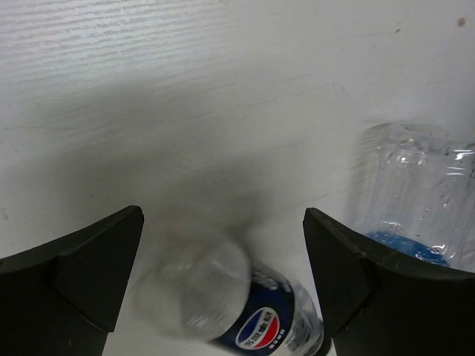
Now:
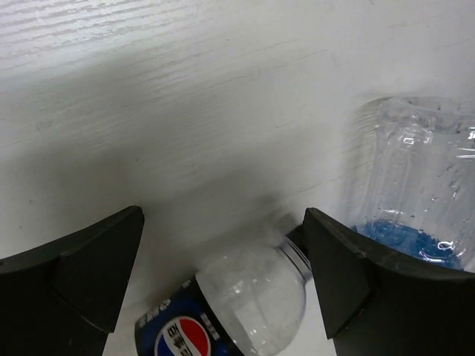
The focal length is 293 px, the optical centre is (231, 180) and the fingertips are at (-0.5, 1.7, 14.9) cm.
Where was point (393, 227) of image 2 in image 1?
[393, 233]
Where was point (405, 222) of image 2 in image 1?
[404, 228]
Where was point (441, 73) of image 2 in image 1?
[433, 105]
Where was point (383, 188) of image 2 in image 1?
[384, 200]
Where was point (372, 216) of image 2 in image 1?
[374, 225]
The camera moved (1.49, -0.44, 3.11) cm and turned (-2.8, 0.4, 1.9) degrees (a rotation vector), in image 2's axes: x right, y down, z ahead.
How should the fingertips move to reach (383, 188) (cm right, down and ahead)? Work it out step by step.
In image 1: (384, 200)
Lens distortion: small
Corrected for the turn = (384, 200) rotated by (2.8, -0.4, -1.9) degrees = (381, 181)
Parallax in y = 181 - 188 = -7 px, too small to triangulate
Estimated depth: about 20.5 cm
Right of the camera = (x - centre x) * depth / focal length = (383 - 231) * 20.5 / 293 = 10.6 cm
Down from the camera = (y - centre y) * depth / focal length = (188 - 180) * 20.5 / 293 = 0.6 cm
Offset = (right, down, depth) - fingertips = (10.6, 0.6, 20.5) - (-0.5, 1.7, 14.9) = (11.1, -1.1, 5.6) cm
Would closing now pinch that exact spot? no
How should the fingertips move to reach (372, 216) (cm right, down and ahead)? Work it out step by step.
In image 1: (374, 225)
Lens distortion: small
Corrected for the turn = (374, 225) rotated by (2.8, -0.4, -1.9) degrees = (372, 206)
Parallax in y = 206 - 216 = -10 px
Pixels from centre = 206 - 180 = 26 px
Depth = (focal length * move down - pixels from centre * move ahead) / parallax = (293 * (-0.44) - 26 * 3.11) / (-10) = (-128.92 - 80.86) / (-10) = -209.78 / (-10) = 21.0 cm
Right of the camera = (x - centre x) * depth / focal length = (372 - 231) * 21.0 / 293 = 10.1 cm
Down from the camera = (y - centre y) * depth / focal length = (216 - 180) * 21.0 / 293 = 2.6 cm
Offset = (right, down, depth) - fingertips = (10.1, 2.6, 21.0) - (-0.5, 1.7, 14.9) = (10.6, 0.9, 6.1) cm
Would closing now pinch that exact spot? no
